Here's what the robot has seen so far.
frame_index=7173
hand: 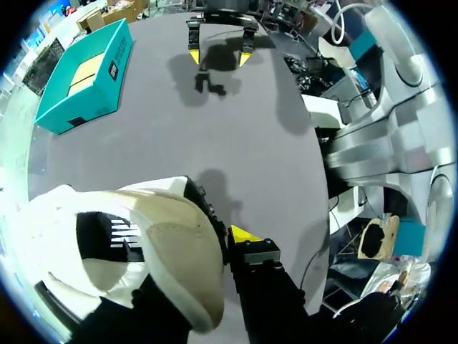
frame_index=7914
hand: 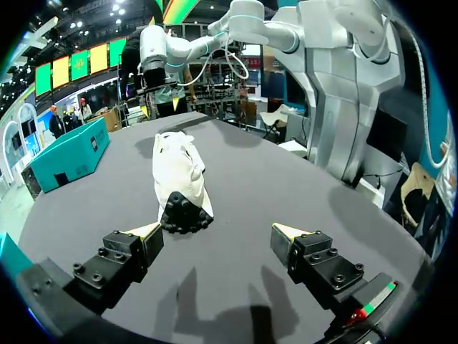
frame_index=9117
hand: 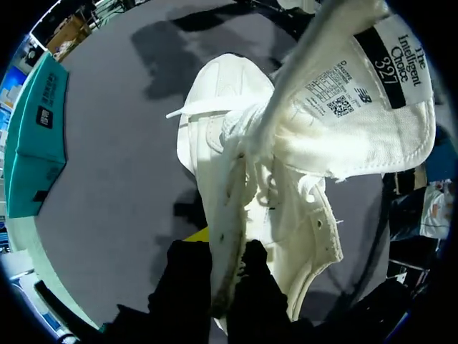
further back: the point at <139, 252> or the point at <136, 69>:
point at <136, 69>
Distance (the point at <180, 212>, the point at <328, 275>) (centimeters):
30.8
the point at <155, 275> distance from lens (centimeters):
18.3
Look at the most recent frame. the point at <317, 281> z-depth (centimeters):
19.3
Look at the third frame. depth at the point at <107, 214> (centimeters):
18.8
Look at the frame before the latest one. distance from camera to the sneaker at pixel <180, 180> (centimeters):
17.8
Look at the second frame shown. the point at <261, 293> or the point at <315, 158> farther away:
point at <315, 158>
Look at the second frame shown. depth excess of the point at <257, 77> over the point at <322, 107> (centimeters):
332.1
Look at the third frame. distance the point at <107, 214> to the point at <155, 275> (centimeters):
12.6
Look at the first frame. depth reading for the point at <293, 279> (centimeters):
36.5
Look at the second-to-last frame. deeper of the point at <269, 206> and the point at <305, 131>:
point at <305, 131>
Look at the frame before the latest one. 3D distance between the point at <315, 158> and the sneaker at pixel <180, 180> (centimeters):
71.0
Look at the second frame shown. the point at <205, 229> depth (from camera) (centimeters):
22.0
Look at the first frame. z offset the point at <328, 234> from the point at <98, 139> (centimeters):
8.9
